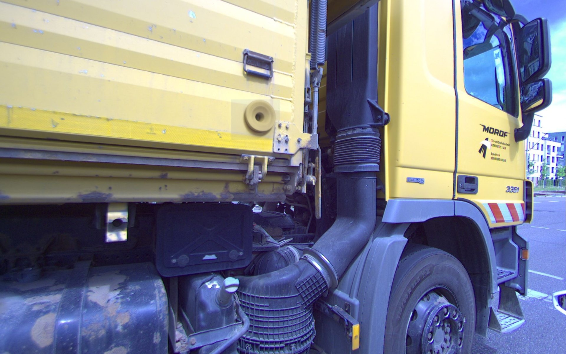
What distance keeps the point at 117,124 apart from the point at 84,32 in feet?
1.11

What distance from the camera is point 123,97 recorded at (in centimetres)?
121

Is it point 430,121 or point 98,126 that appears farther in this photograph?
point 430,121

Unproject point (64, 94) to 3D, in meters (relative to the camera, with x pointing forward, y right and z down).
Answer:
(1.07, -0.81, -0.30)

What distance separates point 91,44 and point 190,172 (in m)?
0.62

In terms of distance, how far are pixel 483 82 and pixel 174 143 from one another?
6.47 feet

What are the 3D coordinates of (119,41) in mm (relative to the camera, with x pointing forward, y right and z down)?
(1169, -669, -534)

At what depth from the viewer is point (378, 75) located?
1535mm

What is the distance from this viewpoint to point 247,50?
1.02 metres

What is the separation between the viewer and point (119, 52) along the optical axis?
1.20 meters

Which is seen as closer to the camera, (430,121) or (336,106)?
(430,121)

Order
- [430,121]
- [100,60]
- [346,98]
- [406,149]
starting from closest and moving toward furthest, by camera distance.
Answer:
1. [100,60]
2. [406,149]
3. [430,121]
4. [346,98]

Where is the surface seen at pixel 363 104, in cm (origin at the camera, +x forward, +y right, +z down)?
(171, 46, -43)

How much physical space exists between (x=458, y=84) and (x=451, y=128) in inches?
12.1

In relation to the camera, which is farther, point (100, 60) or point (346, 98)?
point (346, 98)

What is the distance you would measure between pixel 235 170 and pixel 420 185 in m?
1.03

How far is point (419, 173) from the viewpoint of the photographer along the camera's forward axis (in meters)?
1.58

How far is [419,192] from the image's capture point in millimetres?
1577

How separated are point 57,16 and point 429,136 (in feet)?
6.15

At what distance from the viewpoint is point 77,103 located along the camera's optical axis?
1.10 metres

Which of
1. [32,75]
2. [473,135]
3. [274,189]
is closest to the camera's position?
[32,75]

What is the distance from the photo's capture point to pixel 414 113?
4.98ft

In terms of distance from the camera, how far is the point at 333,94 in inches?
72.1
